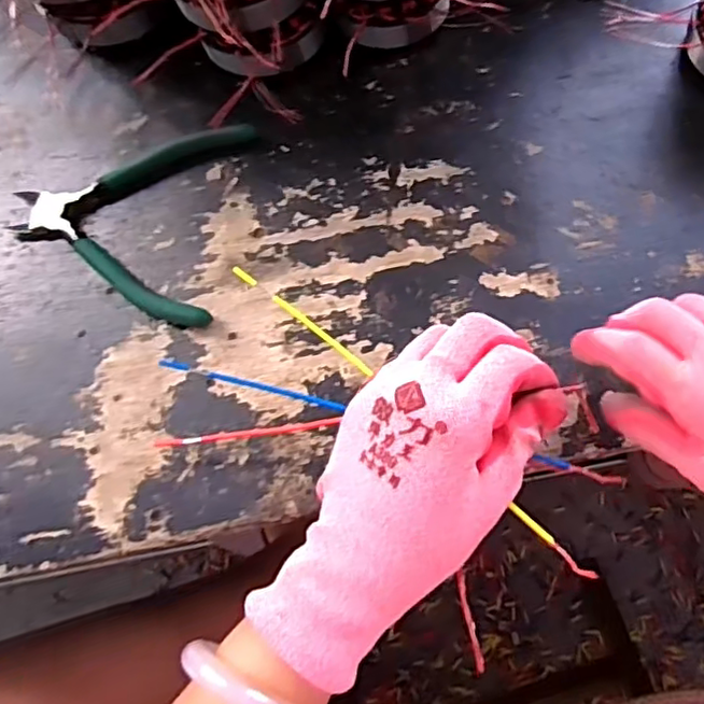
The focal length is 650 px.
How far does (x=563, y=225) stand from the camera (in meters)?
0.38

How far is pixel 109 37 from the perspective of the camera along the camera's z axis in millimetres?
463

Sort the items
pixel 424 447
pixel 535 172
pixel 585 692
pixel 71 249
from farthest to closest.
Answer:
pixel 585 692
pixel 71 249
pixel 535 172
pixel 424 447

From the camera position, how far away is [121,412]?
397mm

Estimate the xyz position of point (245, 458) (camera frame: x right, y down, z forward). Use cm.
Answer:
(-5.0, 5.0, 37.6)

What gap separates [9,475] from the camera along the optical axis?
39.9 cm

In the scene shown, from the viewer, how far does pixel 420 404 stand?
0.27 m

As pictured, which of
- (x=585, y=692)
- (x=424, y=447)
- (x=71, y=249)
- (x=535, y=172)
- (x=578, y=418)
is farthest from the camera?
(x=585, y=692)

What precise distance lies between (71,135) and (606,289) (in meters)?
0.37

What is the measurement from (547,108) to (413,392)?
0.24 m

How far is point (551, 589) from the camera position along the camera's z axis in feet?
2.78

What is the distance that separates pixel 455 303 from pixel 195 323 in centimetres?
14.8

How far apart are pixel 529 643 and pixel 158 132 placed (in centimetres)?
72.3

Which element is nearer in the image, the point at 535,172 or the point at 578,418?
the point at 578,418

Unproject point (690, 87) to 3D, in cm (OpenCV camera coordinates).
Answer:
(23.2, -18.0, 38.2)

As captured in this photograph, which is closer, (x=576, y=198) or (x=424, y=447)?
(x=424, y=447)

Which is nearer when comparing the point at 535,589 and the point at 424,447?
the point at 424,447

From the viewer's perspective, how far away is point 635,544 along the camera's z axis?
2.711 ft

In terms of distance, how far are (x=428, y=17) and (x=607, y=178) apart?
0.17m

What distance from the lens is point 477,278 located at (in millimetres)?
378

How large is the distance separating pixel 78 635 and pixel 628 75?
0.51 metres

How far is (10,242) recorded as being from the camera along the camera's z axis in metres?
0.44

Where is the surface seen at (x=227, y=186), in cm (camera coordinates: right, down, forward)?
(-7.6, -11.1, 42.8)
